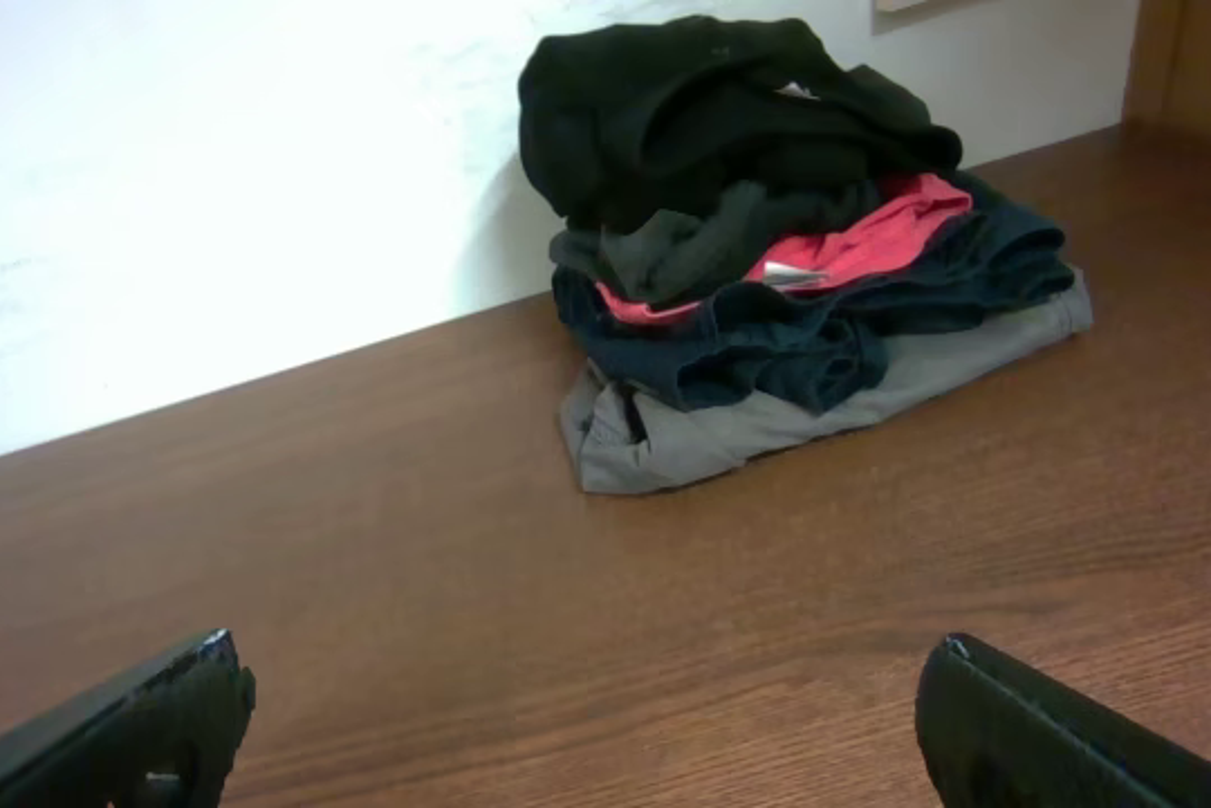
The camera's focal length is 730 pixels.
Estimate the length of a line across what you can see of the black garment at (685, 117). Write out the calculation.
Actual span ≈ 21.7 cm
Opposite edges: (521, 146), (888, 82)
Span in the image = √((888 - 521)² + (146 - 82)²) = 373 px
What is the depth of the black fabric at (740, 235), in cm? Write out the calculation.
Actual span ≈ 16.5 cm
Opposite edges: (592, 276), (880, 197)
Span in the image = √((880 - 592)² + (276 - 197)²) = 299 px
Depth = focal length · actual span / span in the image = 730 · 16.5 / 299 = 40.3 cm
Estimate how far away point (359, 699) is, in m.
0.313
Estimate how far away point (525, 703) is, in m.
0.290
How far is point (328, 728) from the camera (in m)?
0.304
